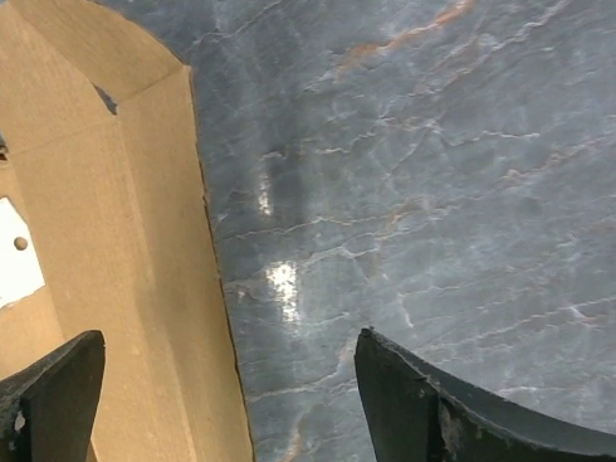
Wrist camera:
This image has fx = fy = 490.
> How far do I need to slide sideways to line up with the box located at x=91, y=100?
42 mm to the left
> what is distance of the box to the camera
153 mm
